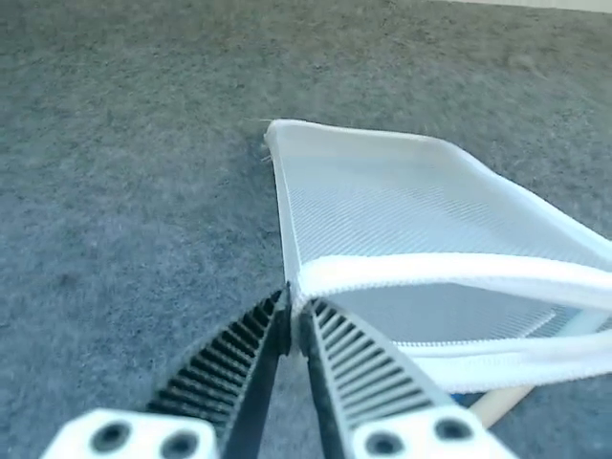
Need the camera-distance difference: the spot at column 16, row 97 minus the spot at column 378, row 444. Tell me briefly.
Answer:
11.6 in farther.
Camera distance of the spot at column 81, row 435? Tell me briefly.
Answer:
Its depth is about 2.9 in.
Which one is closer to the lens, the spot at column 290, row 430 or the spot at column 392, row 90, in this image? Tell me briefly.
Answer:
It looks like the spot at column 290, row 430 is nearer.
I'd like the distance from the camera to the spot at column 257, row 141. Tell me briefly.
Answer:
I'd estimate 13.2 in.
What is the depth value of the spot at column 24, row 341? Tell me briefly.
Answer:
9.8 in from the camera.
